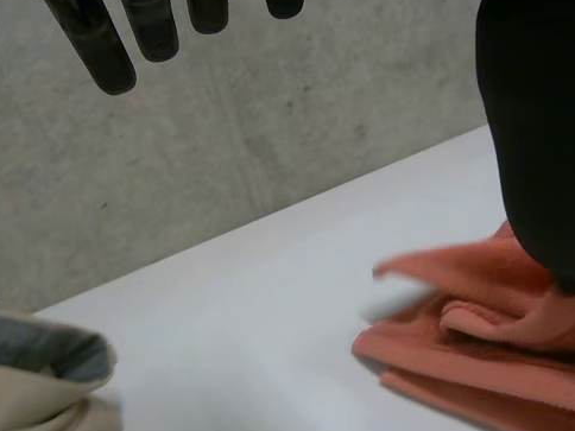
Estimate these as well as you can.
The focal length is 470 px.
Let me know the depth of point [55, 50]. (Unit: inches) 23.0 in
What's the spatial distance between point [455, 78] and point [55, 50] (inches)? 26.5 in
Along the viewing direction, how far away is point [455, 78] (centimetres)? 86.2 cm
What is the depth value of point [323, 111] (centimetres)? 75.5 cm
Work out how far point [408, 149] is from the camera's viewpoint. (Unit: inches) 32.9 in
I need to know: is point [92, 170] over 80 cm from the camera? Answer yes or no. no
